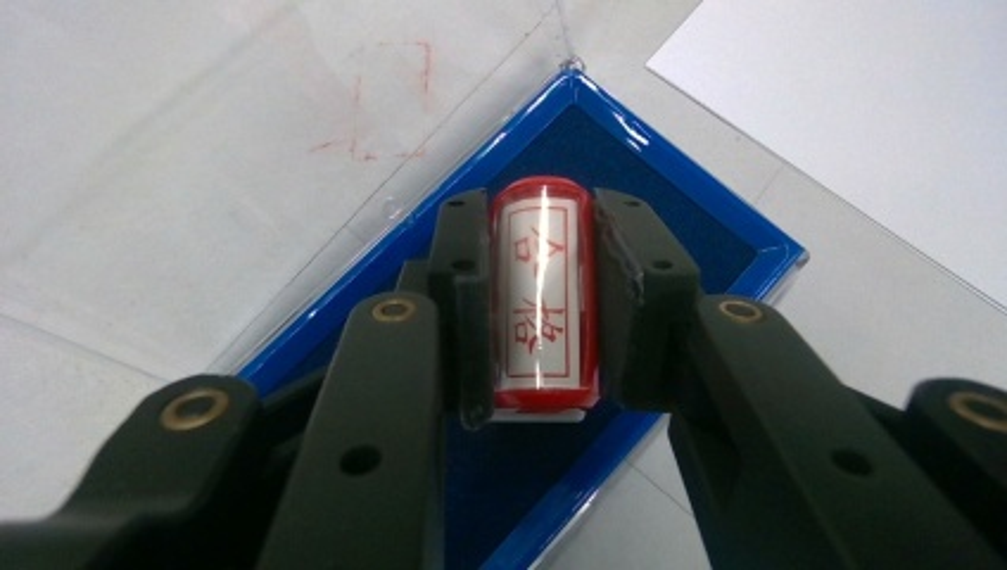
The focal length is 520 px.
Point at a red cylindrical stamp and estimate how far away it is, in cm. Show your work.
Pixel: (542, 217)
Opposite edges: (543, 176), (546, 409)
Apparent span = sqrt((546 - 543)^2 + (409 - 176)^2) = 233 px
Real span: about 4.8 cm
Depth = focal length * real span / apparent span = 520 * 4.8 / 233 = 10.7 cm
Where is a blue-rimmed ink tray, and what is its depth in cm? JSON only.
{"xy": [530, 469], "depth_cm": 12.4}
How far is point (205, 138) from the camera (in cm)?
16.6
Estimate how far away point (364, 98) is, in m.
0.168
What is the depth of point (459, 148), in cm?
16.3
